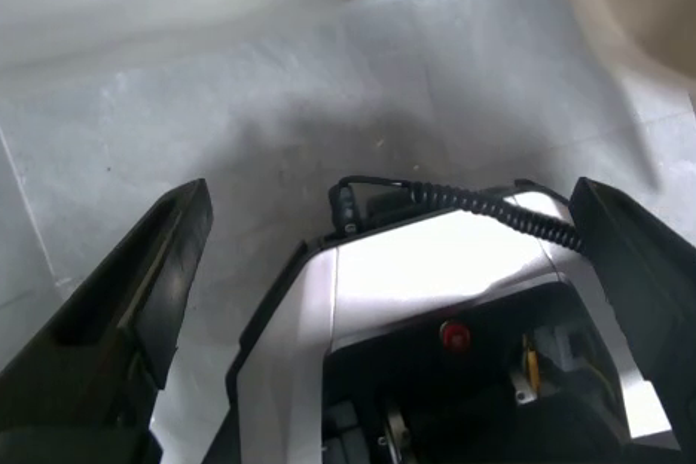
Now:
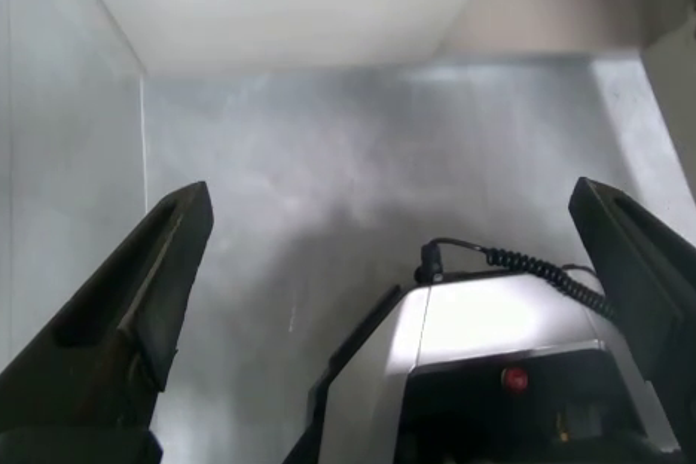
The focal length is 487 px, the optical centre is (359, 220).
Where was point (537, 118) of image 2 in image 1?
[501, 42]
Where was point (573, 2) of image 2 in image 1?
out of view
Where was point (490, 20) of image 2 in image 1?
out of view
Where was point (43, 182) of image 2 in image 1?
out of view
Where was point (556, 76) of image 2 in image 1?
out of view
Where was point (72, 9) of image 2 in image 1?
out of view
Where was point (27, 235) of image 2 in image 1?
out of view
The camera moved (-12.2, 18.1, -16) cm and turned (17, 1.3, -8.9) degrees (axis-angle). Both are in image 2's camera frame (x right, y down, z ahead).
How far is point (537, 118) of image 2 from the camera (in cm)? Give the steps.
Same point in image 1: (501, 42)
Lens distortion: small
Without the rotation = (501, 42) rotated by (-17, -1.3, 8.9) degrees = (495, 215)
Parallax in y = 215 − 118 = 97 px
Pixels from centre = 215 − 220 = -5 px
Depth = (focal length × move down − pixels from centre × move ahead) ÷ parallax = (487 × 18.1 − (-5) × (-16)) ÷ 97 = (8814.7 − 80) ÷ 97 = 8734.7 ÷ 97 = 90.0 cm
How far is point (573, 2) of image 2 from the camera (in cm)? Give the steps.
Same point in image 1: out of view, so can't triangulate
Depth by eye ≈ 79.7 cm
